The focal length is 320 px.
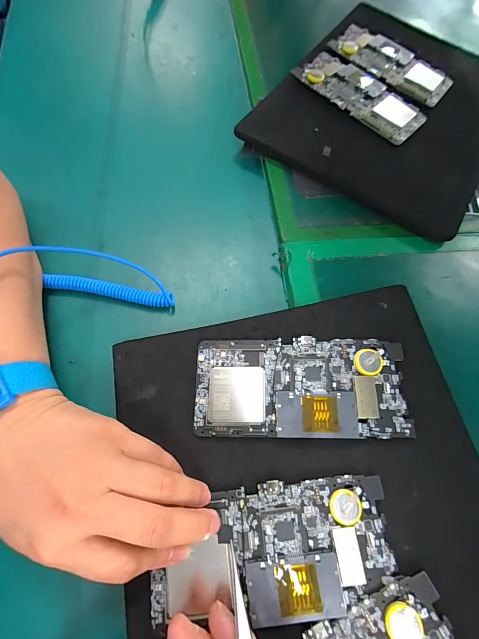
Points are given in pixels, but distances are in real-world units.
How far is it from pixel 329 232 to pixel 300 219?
0.030m

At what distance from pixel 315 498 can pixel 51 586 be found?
0.588 feet

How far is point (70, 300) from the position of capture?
28.2 cm

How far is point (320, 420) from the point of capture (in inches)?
8.92

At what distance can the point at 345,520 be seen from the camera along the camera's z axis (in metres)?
0.204

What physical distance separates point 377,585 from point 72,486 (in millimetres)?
188

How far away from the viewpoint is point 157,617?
0.640 feet

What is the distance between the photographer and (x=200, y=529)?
0.186 m

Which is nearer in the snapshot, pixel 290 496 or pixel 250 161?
pixel 290 496

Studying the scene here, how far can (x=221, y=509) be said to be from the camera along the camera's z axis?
21.3cm

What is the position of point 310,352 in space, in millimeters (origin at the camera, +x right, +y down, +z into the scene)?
(55, 25, 246)

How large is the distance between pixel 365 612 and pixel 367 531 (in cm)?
4.1

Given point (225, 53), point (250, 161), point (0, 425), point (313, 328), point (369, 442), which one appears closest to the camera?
point (0, 425)

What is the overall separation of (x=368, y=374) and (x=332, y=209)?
171 millimetres

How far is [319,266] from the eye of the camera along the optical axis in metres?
0.292

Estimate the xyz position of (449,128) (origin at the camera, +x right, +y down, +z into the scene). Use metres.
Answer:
(0.240, -0.218, 0.361)

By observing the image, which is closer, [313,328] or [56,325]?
[313,328]

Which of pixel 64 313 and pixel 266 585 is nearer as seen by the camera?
pixel 266 585

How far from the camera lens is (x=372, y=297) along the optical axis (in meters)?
0.261

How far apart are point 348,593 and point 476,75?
55.4cm

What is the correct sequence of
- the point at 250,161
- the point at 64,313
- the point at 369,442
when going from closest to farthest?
the point at 369,442 → the point at 64,313 → the point at 250,161

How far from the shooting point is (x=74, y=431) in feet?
0.597

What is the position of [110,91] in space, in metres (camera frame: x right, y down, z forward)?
(-0.163, -0.289, 0.402)
